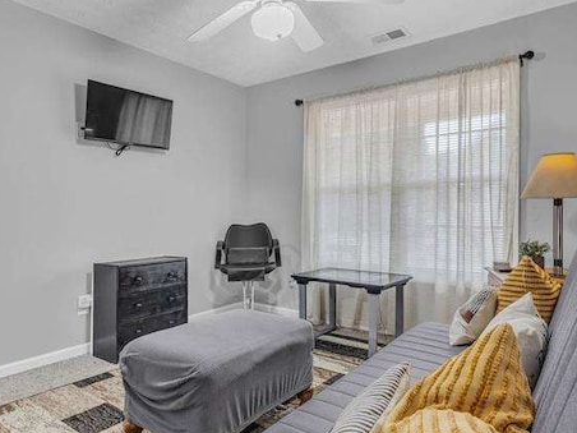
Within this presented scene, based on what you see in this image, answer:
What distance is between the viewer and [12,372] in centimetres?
288

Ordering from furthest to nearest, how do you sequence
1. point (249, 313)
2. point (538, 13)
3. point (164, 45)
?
point (164, 45)
point (538, 13)
point (249, 313)

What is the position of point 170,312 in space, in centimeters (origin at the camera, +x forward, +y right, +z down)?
(348, -98, 80)

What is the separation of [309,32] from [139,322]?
96.4 inches

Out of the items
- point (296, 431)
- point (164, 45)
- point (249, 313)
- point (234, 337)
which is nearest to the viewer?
point (296, 431)

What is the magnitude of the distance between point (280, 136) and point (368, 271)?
1772mm

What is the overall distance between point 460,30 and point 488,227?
1.58 meters

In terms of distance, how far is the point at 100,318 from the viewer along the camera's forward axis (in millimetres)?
3252

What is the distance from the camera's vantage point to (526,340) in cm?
113

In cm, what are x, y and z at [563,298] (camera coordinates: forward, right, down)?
(144, 102, 30)

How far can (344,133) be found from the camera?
12.7 feet

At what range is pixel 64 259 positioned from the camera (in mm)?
3171

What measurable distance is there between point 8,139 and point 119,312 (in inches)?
55.3

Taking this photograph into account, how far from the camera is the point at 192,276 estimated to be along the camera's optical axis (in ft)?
13.4

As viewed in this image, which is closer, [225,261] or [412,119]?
[412,119]

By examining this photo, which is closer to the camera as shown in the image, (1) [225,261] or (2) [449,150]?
(2) [449,150]

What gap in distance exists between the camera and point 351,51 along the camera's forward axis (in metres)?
3.62

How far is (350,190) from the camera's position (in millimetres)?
3823

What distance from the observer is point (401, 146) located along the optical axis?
349 centimetres

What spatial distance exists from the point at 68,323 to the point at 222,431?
208 cm

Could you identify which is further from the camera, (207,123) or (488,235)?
(207,123)

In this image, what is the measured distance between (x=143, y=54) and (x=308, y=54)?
146cm

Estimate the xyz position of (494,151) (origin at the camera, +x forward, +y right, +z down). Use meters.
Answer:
(3.01, 1.57, -0.50)
